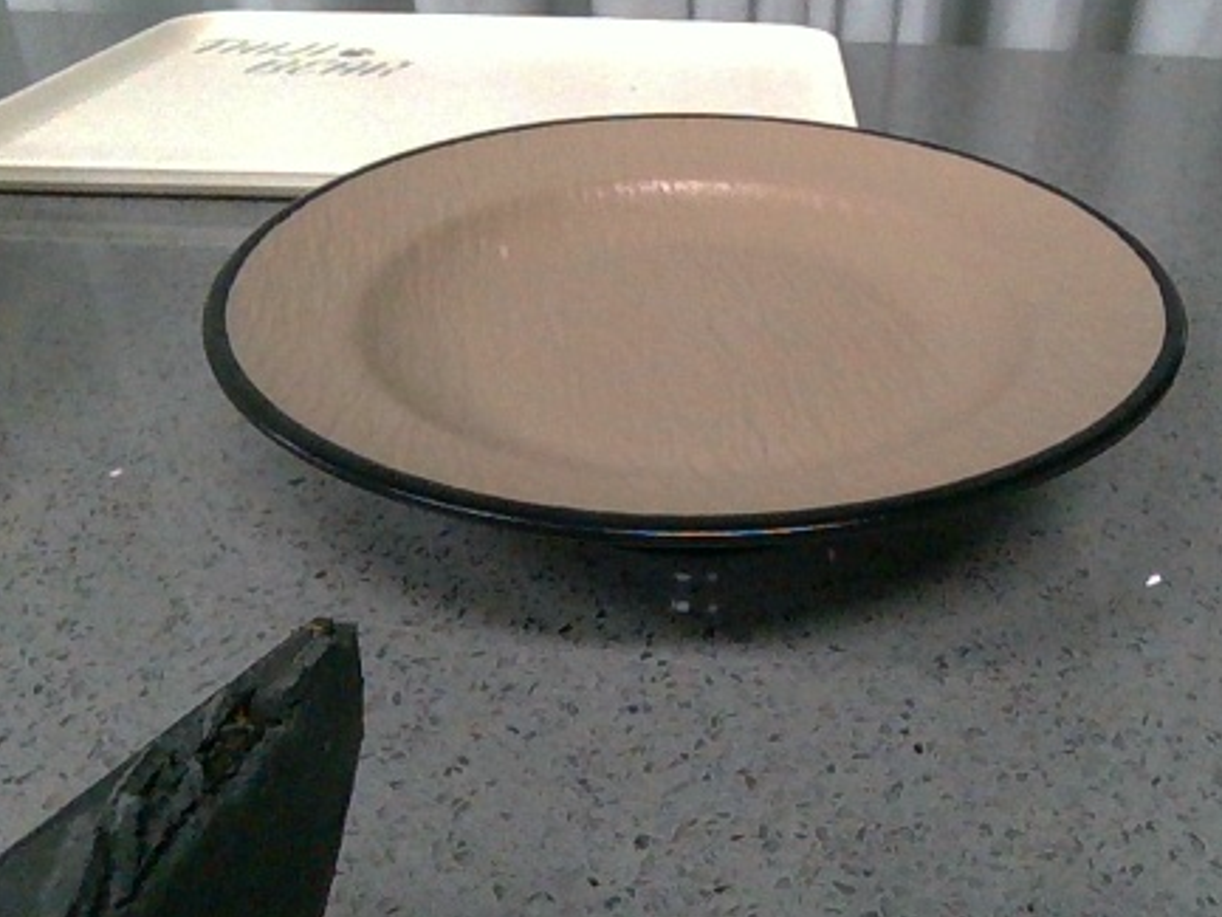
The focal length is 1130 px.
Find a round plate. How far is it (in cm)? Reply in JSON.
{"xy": [701, 306], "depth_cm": 31.1}
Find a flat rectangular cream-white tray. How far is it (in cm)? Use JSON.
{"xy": [362, 94], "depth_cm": 56.3}
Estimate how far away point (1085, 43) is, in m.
0.686
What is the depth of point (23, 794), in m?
0.192
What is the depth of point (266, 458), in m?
0.282
